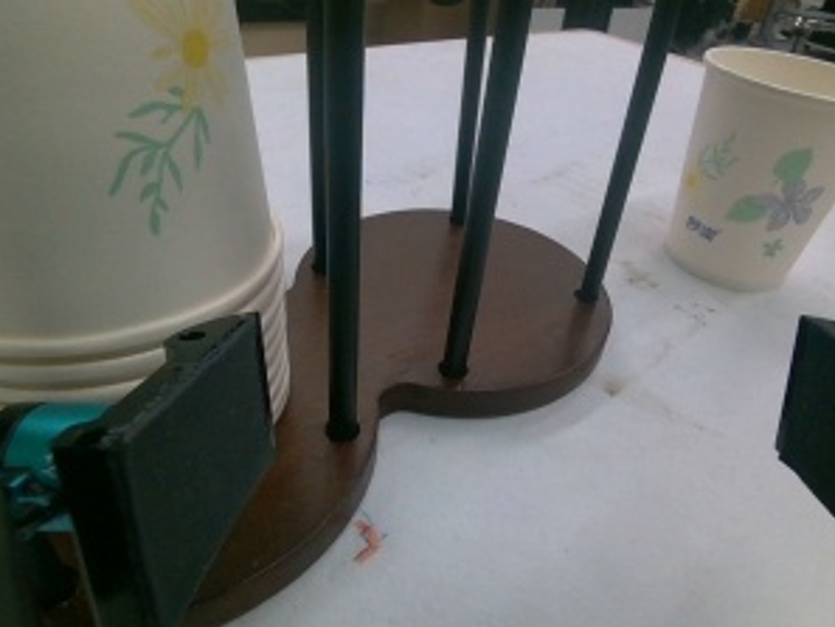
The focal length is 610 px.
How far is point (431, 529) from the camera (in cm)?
14.4
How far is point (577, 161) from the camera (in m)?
0.35
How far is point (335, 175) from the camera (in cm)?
11.1
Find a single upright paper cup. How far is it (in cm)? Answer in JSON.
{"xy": [780, 161], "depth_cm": 21.9}
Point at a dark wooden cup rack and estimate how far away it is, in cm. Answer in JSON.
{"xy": [493, 324], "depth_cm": 19.4}
